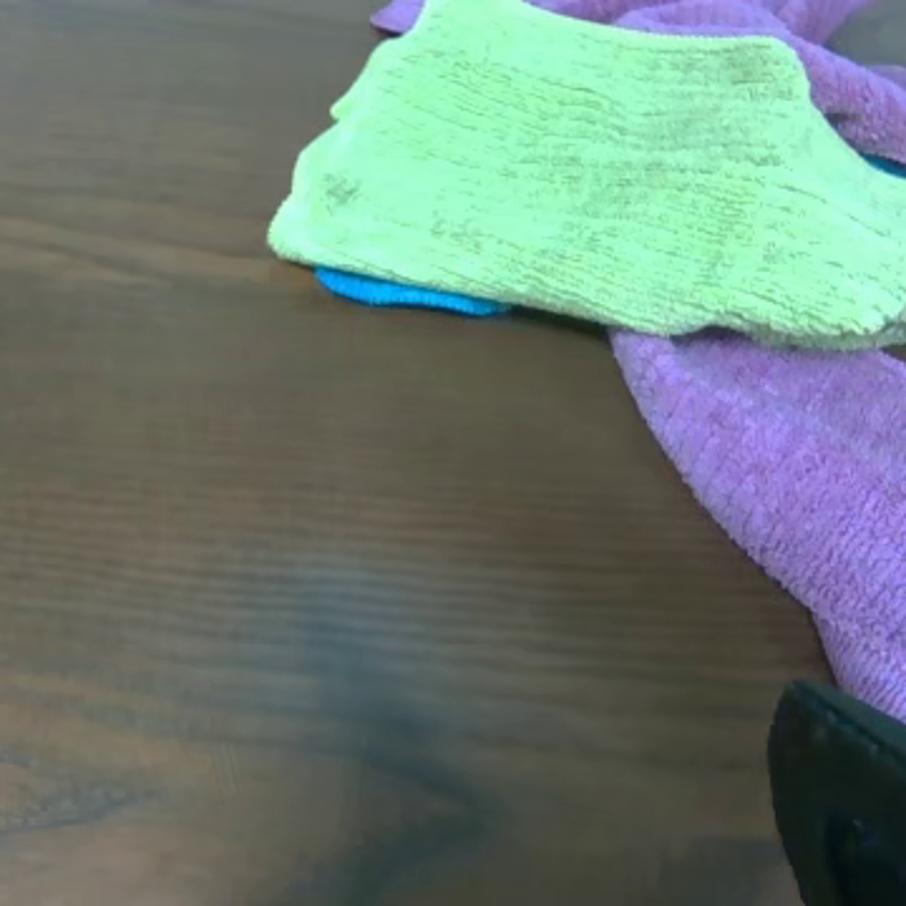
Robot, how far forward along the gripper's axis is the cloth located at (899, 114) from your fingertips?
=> Approximately 0.268m.
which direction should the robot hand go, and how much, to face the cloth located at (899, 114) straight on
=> 0.206m right; 0.059m up.
